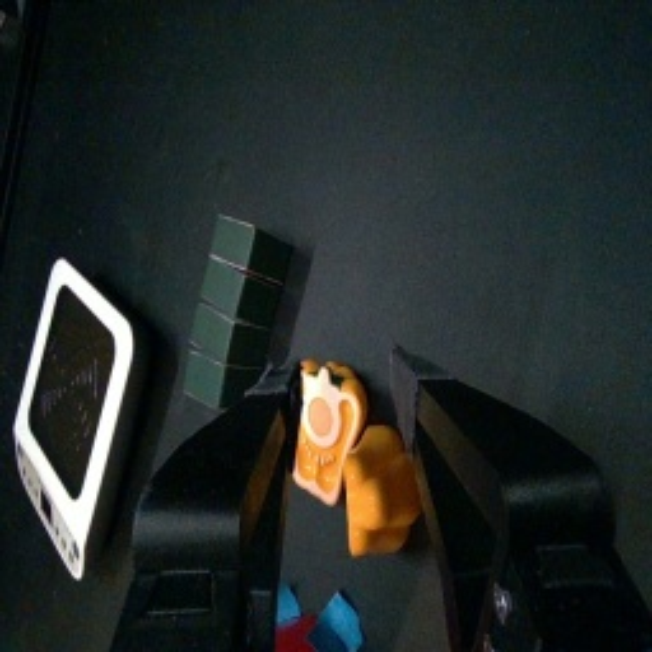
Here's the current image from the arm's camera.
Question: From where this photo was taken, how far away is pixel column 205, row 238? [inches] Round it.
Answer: 13 in.

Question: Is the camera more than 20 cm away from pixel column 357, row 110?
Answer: Yes.

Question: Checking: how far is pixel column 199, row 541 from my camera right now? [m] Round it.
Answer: 0.07 m.

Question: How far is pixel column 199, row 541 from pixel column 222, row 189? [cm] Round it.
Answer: 28 cm.

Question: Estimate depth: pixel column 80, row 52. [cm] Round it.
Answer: 49 cm.

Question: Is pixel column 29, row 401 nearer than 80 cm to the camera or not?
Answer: Yes.

